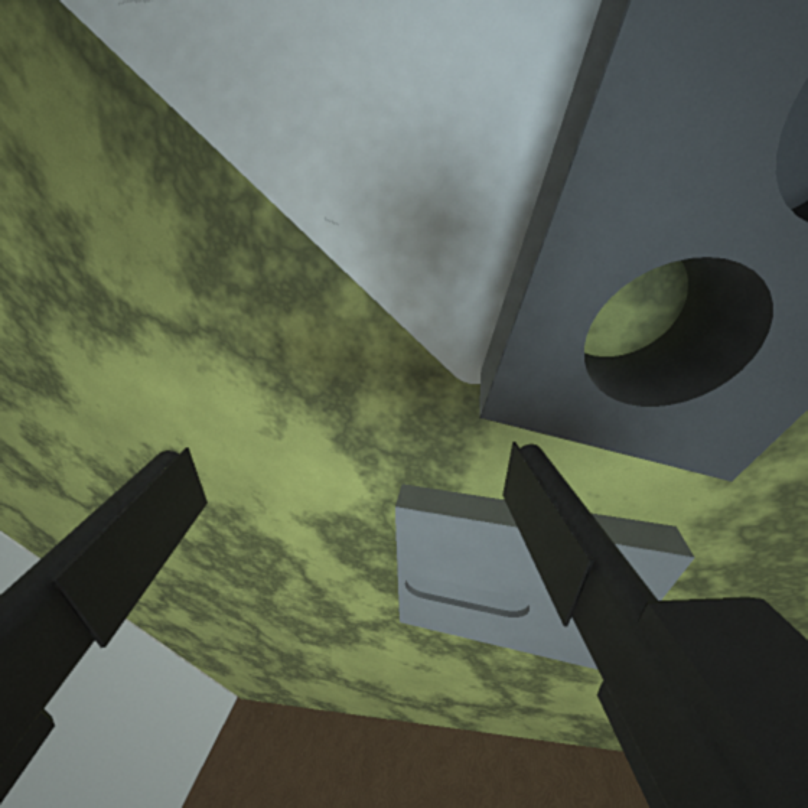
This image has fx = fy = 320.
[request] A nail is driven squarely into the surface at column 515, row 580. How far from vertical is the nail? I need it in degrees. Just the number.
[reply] 0
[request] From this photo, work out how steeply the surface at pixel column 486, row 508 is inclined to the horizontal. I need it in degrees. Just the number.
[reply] 90
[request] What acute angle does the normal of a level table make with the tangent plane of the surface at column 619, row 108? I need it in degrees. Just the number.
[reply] 90
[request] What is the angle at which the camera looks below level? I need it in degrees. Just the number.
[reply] 56
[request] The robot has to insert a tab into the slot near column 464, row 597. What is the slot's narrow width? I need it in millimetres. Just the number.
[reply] 28
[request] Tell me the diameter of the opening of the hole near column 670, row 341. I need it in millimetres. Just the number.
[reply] 44
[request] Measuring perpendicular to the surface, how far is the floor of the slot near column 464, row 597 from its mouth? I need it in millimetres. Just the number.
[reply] 4
